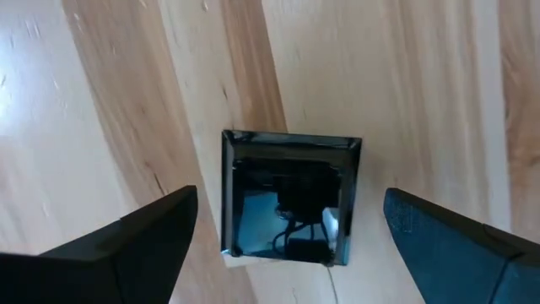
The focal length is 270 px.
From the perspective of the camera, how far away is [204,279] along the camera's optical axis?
0.132m

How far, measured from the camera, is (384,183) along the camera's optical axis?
112mm

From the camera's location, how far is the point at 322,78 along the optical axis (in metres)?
0.106

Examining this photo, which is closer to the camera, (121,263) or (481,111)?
(121,263)

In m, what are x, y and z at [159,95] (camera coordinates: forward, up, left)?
(0.116, 0.025, 0.048)

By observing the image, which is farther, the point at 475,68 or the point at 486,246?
the point at 475,68

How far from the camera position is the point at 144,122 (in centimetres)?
11.9

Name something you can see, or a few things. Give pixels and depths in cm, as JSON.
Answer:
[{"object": "square glossy black mini plate", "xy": [287, 198], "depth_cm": 11.0}]

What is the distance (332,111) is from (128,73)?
0.286ft

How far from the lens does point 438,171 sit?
0.108 m

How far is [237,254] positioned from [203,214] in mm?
24

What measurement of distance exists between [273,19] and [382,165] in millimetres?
72

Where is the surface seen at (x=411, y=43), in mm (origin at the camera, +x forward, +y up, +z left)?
(100, 41, -52)

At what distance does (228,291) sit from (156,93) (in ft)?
0.321

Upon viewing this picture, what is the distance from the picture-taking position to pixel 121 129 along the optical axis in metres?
0.121

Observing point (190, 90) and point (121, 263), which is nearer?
point (121, 263)

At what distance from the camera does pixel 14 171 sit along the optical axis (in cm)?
13.3

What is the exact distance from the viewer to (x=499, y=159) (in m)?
0.104
